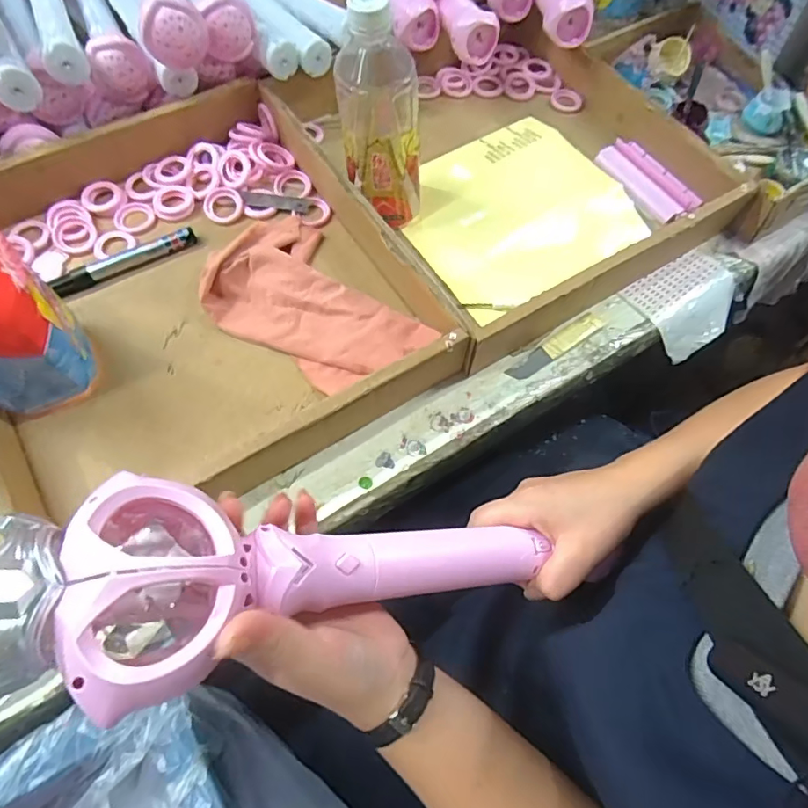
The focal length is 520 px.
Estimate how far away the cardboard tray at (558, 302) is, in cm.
54.4
